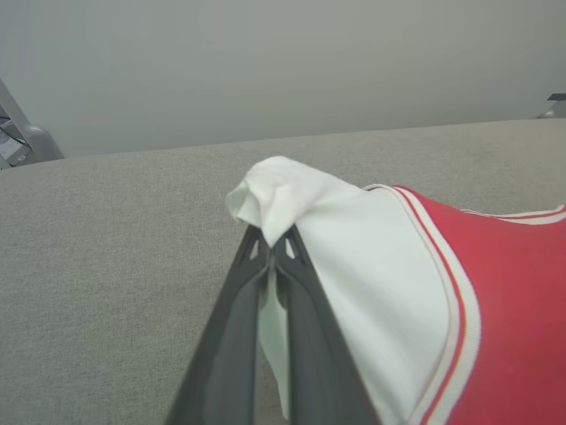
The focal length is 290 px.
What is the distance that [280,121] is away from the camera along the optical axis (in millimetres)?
591

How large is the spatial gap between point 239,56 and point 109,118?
0.882 ft

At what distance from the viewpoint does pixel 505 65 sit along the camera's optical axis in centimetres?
60.2

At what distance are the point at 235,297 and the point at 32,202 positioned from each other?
0.315 metres

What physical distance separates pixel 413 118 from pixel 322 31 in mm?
316

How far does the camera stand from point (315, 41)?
474 mm

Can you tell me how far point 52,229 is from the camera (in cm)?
25.1

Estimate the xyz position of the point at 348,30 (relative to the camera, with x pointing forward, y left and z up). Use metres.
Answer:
(0.472, -0.109, 0.302)

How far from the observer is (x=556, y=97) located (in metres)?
0.713

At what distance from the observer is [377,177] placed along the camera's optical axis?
1.104 feet

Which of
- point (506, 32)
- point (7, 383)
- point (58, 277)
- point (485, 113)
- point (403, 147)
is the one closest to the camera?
point (7, 383)

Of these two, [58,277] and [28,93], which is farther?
[28,93]

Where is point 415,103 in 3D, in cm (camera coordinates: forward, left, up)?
(62.9, -28.4, 23.6)

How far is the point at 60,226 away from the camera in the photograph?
25.4 centimetres

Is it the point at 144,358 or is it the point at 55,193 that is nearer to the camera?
the point at 144,358

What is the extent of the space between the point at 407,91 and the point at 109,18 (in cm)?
55.2

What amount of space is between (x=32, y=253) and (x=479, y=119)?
888 mm

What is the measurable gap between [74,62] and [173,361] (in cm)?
47.6

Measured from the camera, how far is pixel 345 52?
0.501 meters

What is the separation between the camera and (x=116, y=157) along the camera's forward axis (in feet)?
1.079

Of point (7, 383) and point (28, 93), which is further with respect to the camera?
point (28, 93)

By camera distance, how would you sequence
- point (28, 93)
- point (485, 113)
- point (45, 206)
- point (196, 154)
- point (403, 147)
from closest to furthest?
point (45, 206), point (196, 154), point (403, 147), point (28, 93), point (485, 113)

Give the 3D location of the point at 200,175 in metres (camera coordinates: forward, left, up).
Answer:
(0.312, 0.091, 0.041)
